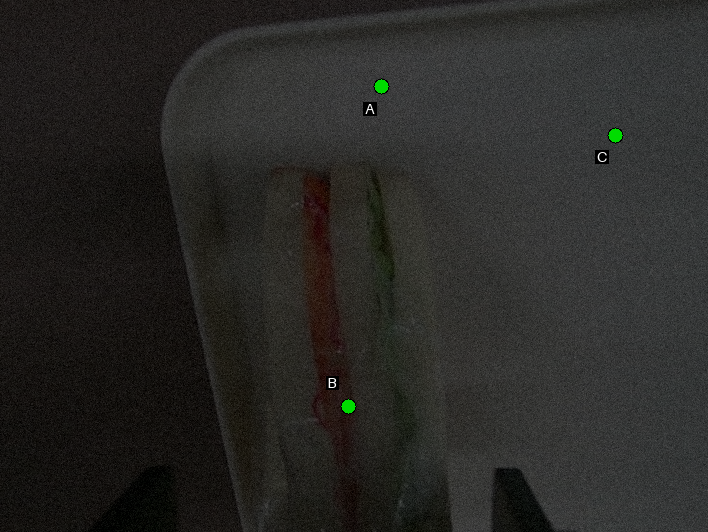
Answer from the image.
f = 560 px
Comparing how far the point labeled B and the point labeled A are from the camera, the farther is the point labeled A.
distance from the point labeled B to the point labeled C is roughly thirteen centimetres
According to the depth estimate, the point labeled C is eighteen centimetres from the camera.
